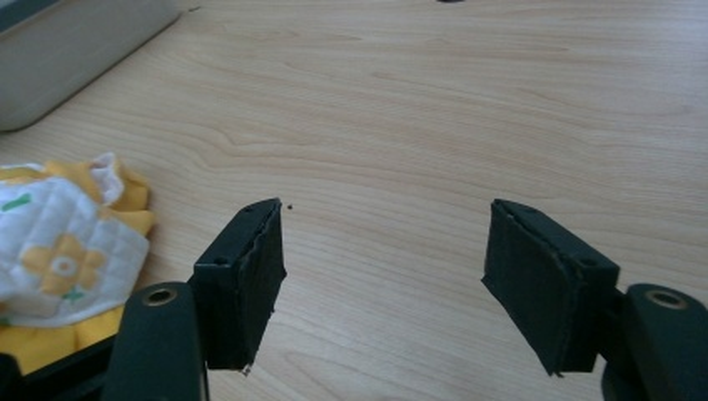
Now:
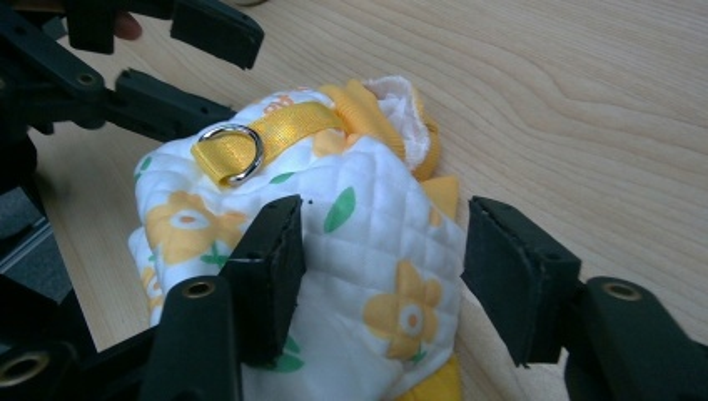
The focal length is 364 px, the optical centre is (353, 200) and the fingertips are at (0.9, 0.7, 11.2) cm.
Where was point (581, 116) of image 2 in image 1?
[240, 153]
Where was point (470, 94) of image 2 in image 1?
[177, 157]
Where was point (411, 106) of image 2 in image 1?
[112, 167]
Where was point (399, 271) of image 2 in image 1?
[61, 238]
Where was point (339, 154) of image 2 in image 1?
[26, 183]
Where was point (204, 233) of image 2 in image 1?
out of view
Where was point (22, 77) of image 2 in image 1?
out of view
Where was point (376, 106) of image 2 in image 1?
[87, 170]
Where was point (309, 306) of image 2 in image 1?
out of view
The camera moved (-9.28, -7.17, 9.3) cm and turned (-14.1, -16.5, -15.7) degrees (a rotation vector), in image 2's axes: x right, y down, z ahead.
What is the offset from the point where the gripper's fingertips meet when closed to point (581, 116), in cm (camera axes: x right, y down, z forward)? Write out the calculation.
In image 1: (240, 153)
Lens distortion: small
With the camera's turn undone = (240, 153) rotated by (14.1, 16.5, 15.7) degrees = (373, 45)
Disparity in x = 373 − 581 = -208 px
Pixels from centre = 373 − 353 = 20 px
Depth = (focal length × move right − pixels from centre × move ahead) ÷ disparity = (364 × (-9.28) − 20 × 9.3) ÷ (-208) = (-3377.92 − 186) ÷ (-208) = -3563.92 ÷ (-208) = 17.1 cm
Right of the camera = (x − centre x) × depth ÷ focal length = (581 − 353) × 17.1 ÷ 364 = 10.7 cm
Down from the camera = (y − centre y) × depth ÷ focal length = (116 − 200) × 17.1 ÷ 364 = -3.9 cm
Offset = (right, down, depth) − fingertips = (10.7, -3.9, 17.1) − (0.9, 0.7, 11.2) = (9.8, -4.6, 5.9) cm
Would closing now pinch that exact spot? no
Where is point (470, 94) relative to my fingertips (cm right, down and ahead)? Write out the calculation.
In image 1: (177, 157)
Lens distortion: small
With the camera's turn undone = (177, 157) rotated by (14.1, 16.5, 15.7) degrees = (314, 37)
Disparity in x = 314 − 470 = -156 px
Pixels from centre = 314 − 353 = -39 px
Depth = (focal length × move right − pixels from centre × move ahead) ÷ disparity = (364 × (-9.28) − (-39) × 9.3) ÷ (-156) = (-3377.92 − (-362.7)) ÷ (-156) = -3015.22 ÷ (-156) = 19.3 cm
Right of the camera = (x − centre x) × depth ÷ focal length = (470 − 353) × 19.3 ÷ 364 = 6.2 cm
Down from the camera = (y − centre y) × depth ÷ focal length = (94 − 200) × 19.3 ÷ 364 = -5.6 cm
Offset = (right, down, depth) − fingertips = (6.2, -5.6, 19.3) − (0.9, 0.7, 11.2) = (5.3, -6.3, 8.1) cm
Would closing now pinch that exact spot? no
